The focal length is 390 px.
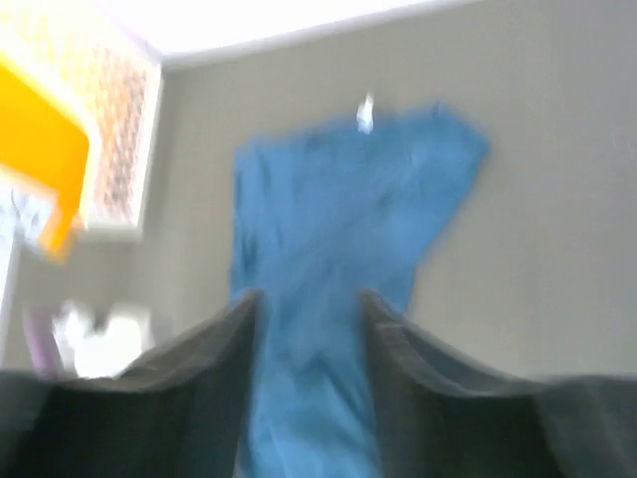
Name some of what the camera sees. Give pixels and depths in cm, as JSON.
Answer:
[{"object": "shirt", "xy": [338, 209], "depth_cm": 44.2}]

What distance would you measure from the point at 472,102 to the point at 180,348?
1.346 ft

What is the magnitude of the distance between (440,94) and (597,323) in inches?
10.65

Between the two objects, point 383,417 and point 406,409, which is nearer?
point 406,409

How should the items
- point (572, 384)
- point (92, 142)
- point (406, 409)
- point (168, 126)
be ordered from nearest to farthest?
1. point (572, 384)
2. point (406, 409)
3. point (92, 142)
4. point (168, 126)

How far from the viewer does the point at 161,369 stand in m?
0.074

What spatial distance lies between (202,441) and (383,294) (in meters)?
0.346

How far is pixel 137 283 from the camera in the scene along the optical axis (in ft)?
1.768

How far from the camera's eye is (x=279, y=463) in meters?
0.412

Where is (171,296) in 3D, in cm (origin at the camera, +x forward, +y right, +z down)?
(51.3, -19.4, 7.1)

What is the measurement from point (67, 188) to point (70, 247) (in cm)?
16.4

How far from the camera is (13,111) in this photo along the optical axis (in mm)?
431

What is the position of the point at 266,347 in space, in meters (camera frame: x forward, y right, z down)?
(0.447, -0.060, 0.120)

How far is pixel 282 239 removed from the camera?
46.2 cm

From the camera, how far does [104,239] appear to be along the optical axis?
0.578 m

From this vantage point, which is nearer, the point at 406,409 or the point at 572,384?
the point at 572,384

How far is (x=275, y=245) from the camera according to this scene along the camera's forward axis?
1.522ft

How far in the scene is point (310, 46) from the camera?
0.495 meters
